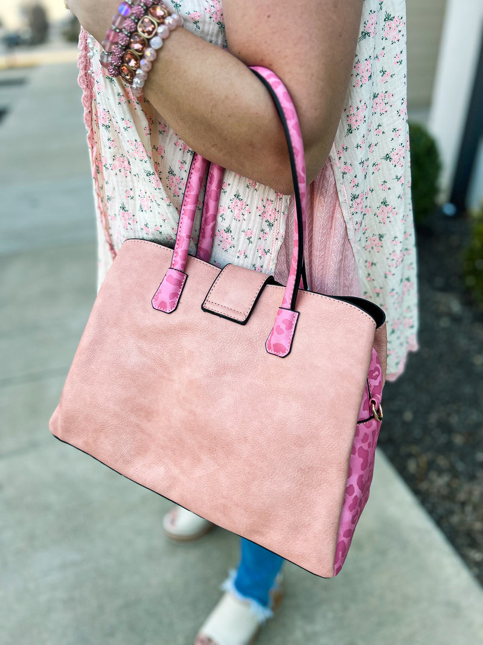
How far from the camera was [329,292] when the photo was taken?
3.52 feet

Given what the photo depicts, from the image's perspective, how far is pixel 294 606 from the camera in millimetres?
1711

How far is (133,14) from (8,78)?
1433 cm

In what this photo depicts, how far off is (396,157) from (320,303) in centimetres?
39

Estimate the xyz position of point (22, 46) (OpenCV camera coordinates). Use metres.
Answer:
(-9.07, -11.43, 20.70)

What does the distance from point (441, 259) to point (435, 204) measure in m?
0.59

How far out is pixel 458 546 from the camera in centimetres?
200

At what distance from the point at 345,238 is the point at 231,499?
0.57 meters

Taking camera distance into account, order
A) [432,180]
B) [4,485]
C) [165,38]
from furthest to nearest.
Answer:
[432,180], [4,485], [165,38]

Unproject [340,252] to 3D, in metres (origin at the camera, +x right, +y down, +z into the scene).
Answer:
(0.21, -0.15, 1.04)

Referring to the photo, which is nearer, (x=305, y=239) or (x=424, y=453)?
(x=305, y=239)

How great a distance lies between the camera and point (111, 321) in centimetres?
100

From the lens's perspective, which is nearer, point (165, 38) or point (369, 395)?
point (165, 38)

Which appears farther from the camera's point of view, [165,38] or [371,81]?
[371,81]

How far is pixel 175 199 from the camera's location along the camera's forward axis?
1.07m

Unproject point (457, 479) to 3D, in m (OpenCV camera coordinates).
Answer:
(0.98, 0.71, 2.27)

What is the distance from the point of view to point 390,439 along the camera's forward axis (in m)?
2.48

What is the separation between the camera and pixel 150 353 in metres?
0.97

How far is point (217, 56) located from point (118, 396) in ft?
2.10

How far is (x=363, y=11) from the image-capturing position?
0.88 meters

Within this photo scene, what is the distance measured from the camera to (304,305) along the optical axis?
34.8 inches

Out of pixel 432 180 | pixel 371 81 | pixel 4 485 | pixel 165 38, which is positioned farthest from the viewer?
pixel 432 180

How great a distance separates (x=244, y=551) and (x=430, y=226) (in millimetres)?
3623
